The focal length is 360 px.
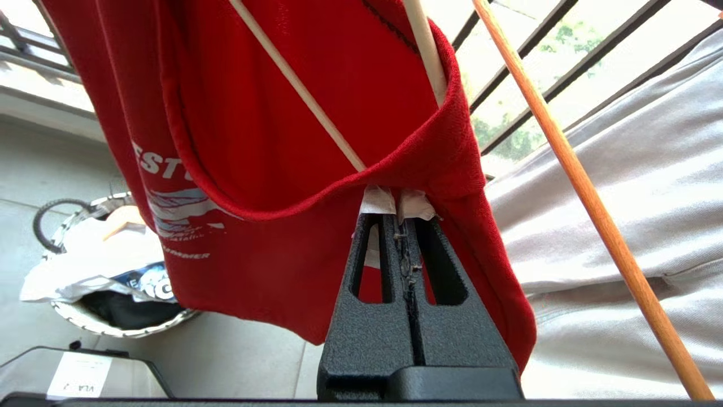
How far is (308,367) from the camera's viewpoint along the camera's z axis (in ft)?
3.465

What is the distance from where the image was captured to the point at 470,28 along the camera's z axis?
2.160 feet

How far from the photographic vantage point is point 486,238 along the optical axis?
12.4 centimetres

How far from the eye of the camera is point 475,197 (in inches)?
4.61

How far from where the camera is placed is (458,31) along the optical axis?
69.5 centimetres

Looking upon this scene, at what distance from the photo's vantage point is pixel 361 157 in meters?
0.168
